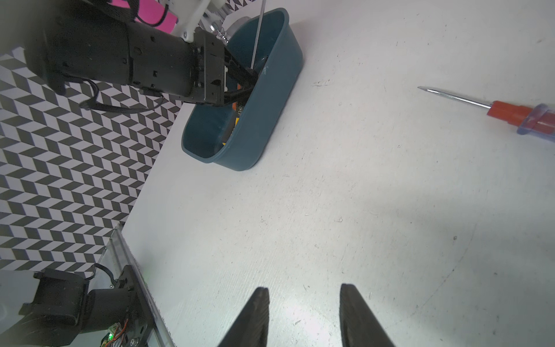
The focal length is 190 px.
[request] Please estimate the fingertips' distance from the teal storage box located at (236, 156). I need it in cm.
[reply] 20.9
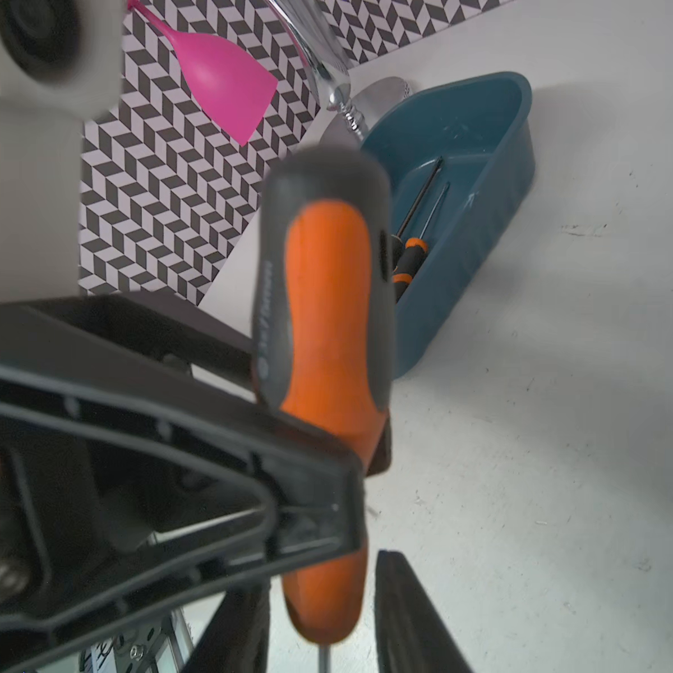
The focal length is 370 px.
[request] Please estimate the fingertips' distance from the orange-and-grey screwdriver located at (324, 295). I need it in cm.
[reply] 6.9
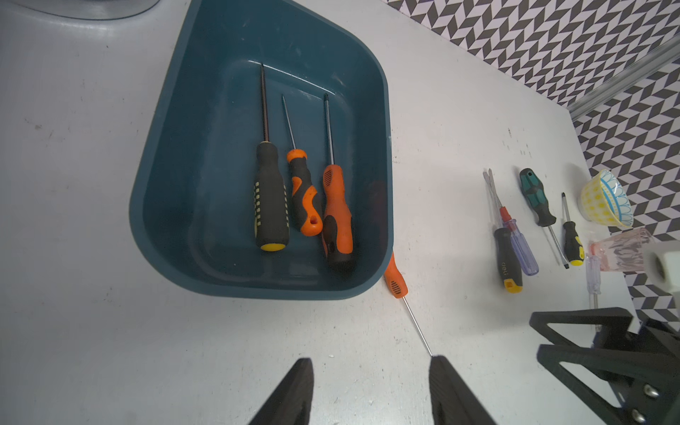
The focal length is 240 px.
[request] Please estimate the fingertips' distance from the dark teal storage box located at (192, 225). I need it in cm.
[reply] 17.2
